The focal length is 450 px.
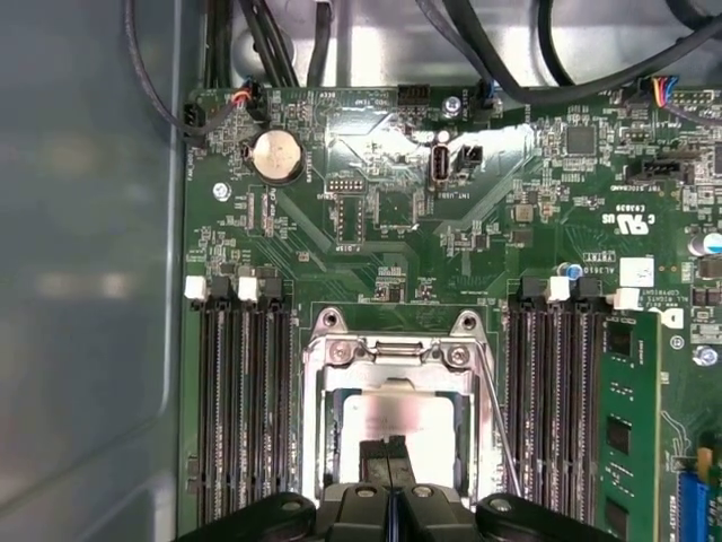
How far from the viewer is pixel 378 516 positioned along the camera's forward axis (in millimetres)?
98

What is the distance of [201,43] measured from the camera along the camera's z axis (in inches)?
7.97

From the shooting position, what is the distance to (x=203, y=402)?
179 millimetres

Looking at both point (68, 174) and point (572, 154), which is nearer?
point (68, 174)

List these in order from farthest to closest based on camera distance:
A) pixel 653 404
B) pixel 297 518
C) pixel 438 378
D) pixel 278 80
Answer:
pixel 278 80, pixel 438 378, pixel 653 404, pixel 297 518

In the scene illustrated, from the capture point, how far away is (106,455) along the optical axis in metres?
0.142

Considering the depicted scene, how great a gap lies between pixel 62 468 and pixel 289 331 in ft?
0.281

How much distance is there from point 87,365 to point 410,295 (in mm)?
114

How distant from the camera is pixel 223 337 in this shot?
18.1cm

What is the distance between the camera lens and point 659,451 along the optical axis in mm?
144

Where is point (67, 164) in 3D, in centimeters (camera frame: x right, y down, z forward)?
(-8.0, -3.1, 12.1)

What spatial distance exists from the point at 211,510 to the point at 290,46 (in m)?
0.204

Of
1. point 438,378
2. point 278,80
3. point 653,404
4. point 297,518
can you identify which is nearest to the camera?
point 297,518

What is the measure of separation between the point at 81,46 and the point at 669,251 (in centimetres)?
21.6

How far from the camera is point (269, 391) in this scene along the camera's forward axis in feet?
0.598

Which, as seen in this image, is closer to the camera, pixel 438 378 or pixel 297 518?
pixel 297 518

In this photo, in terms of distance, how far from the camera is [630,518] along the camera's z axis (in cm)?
15.3

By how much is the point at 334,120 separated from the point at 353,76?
0.097ft

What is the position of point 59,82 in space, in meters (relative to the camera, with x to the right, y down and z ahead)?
(-0.079, -0.051, 0.117)

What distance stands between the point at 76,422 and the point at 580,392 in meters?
0.173

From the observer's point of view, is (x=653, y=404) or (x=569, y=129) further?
(x=569, y=129)

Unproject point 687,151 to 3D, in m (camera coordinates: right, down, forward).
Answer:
(0.130, -0.049, 0.175)

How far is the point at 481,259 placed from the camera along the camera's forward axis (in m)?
0.180
